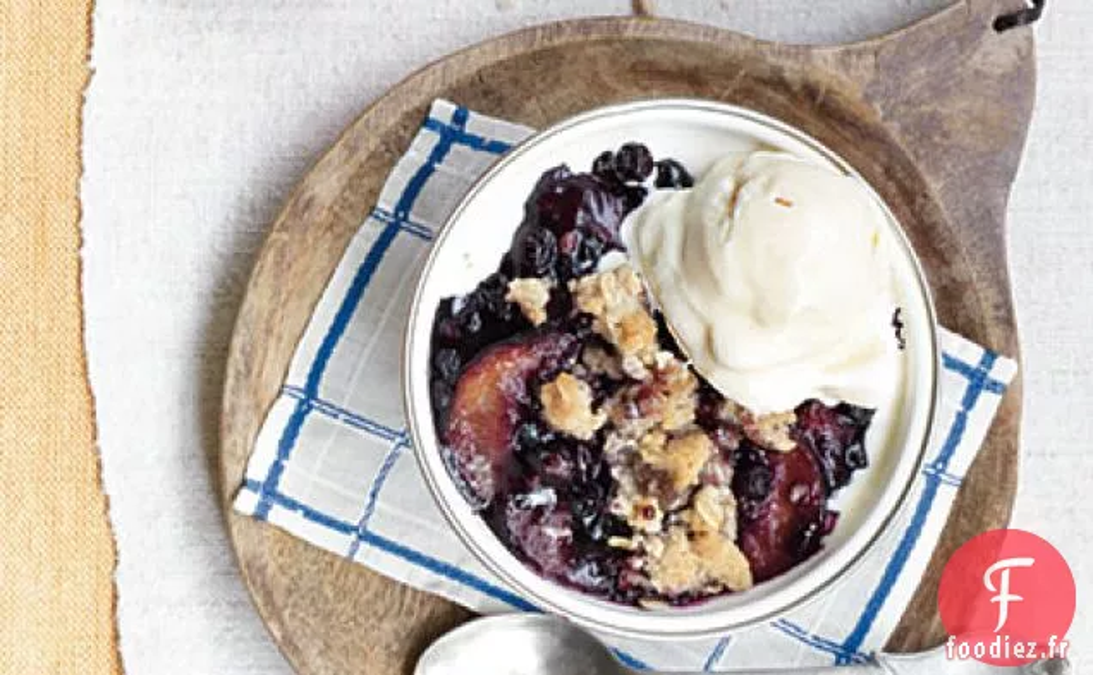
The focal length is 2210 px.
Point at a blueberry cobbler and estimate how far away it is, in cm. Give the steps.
Location: (636, 390)
Opposite edges: (564, 167), (722, 593)
Size in pixels = √((722 - 564)² + (593 - 167)²) = 454 px
True size ≈ 11.3 cm
Depth = focal length · true size / size in pixels = 2210 · 11.3 / 454 = 55.0 cm
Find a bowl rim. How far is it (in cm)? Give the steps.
Location: (427, 416)
Opposite edges: (406, 401), (937, 344)
Size in pixels = √((937 - 406)² + (401 - 344)²) = 534 px
True size ≈ 13.4 cm
Depth = focal length · true size / size in pixels = 2210 · 13.4 / 534 = 55.5 cm
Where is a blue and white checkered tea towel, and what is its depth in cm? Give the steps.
Location: (387, 500)
Opposite edges: (298, 363), (923, 562)
Size in pixels = √((923 - 298)² + (562 - 363)²) = 656 px
True size ≈ 17.8 cm
Depth = focal length · true size / size in pixels = 2210 · 17.8 / 656 = 60.0 cm
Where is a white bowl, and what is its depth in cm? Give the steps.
Location: (487, 249)
Opposite edges: (507, 157), (837, 579)
Size in pixels = √((837 - 507)² + (579 - 157)²) = 536 px
True size ≈ 13.4 cm
Depth = focal length · true size / size in pixels = 2210 · 13.4 / 536 = 55.2 cm
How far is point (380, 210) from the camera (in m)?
0.602
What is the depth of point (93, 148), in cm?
62.8
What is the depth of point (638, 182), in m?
0.553
